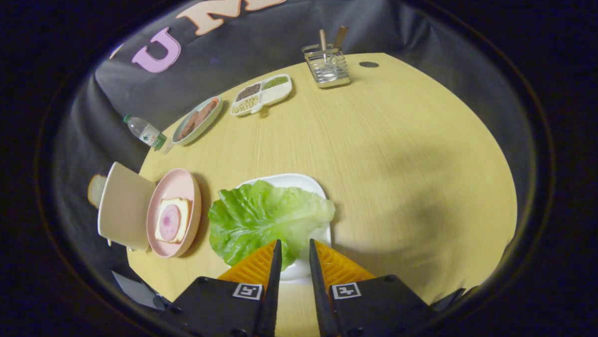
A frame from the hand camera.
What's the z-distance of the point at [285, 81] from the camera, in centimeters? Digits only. 36.4
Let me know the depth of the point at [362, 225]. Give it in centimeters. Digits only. 15.7
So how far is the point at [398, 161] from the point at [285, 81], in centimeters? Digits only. 34.7
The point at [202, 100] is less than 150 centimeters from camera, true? yep
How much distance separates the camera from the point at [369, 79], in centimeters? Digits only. 29.9
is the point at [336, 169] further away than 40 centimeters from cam nope
